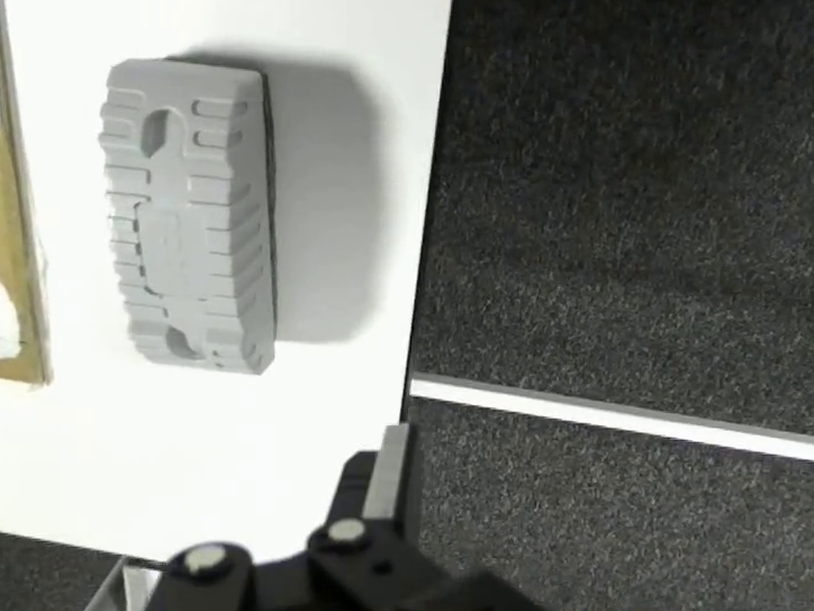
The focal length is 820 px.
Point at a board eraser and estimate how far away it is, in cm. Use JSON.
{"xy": [182, 113], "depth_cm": 30.5}
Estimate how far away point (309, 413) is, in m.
0.427
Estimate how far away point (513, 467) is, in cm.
135.6
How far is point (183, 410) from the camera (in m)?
0.435
